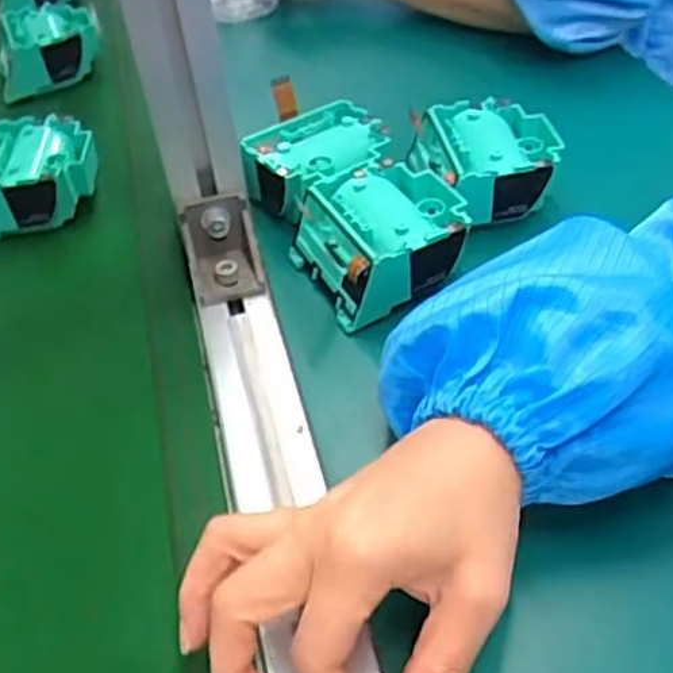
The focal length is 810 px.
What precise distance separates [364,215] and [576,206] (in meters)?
0.197

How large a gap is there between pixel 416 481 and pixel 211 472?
0.395 feet

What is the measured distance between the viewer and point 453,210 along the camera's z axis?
405 millimetres

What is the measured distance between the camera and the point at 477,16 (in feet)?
1.969

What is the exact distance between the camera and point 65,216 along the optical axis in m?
0.489

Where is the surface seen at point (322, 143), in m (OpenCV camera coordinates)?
(-0.008, -0.108, 0.453)

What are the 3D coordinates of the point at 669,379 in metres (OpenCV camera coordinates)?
(0.118, 0.015, 0.288)

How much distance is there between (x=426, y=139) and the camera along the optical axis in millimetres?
471

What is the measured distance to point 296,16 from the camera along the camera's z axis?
67.4 cm

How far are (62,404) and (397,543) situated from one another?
0.207 m

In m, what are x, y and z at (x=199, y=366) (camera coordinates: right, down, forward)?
(-0.068, 0.015, 0.405)

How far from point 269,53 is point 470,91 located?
162 millimetres

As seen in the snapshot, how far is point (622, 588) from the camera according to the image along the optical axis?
304 millimetres

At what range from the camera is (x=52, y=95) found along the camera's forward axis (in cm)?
62.7

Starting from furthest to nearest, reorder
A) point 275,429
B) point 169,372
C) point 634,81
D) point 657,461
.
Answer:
point 634,81
point 169,372
point 275,429
point 657,461

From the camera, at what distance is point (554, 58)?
1.884 ft

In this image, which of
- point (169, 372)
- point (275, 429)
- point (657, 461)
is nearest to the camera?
point (657, 461)

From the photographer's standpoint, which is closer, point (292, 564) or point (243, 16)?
point (292, 564)

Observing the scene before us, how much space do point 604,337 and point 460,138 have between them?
201mm

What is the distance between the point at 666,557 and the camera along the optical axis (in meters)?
0.312

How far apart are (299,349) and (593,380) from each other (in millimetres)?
162

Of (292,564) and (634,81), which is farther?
(634,81)

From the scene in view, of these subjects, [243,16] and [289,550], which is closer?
[289,550]
